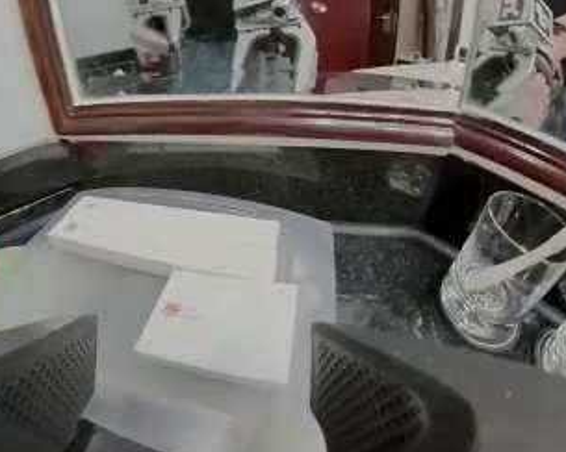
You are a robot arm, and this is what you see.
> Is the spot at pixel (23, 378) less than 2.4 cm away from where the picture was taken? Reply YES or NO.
NO.
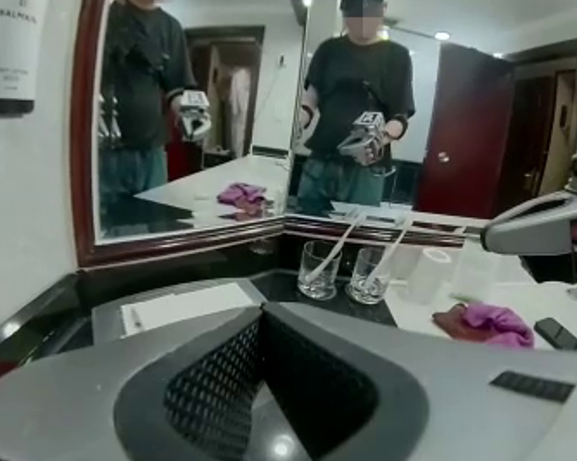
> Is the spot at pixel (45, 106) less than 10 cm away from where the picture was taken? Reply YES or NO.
NO.
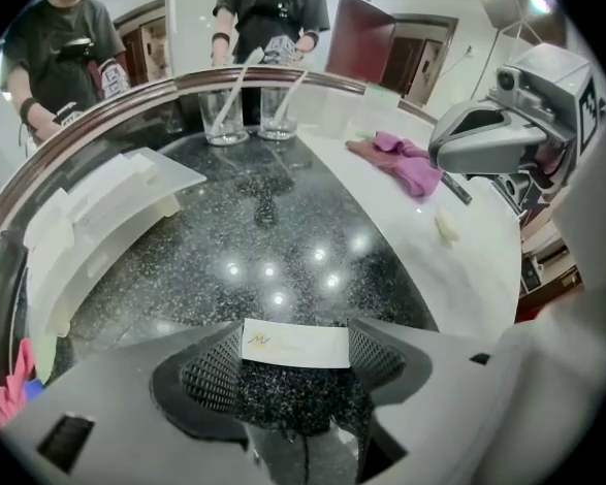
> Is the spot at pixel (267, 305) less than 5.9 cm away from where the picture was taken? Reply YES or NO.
NO.
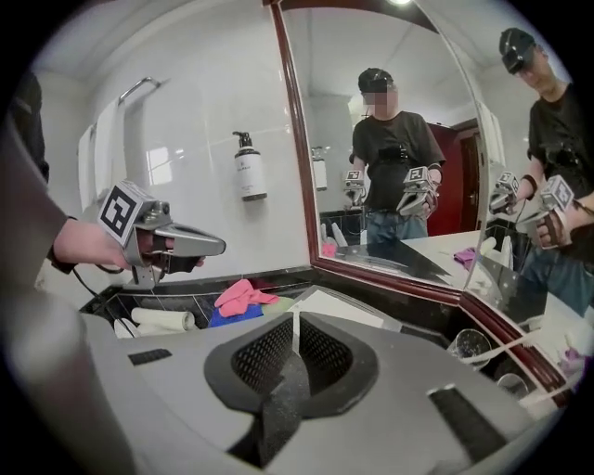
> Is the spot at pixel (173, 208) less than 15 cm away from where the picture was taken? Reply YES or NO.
NO.
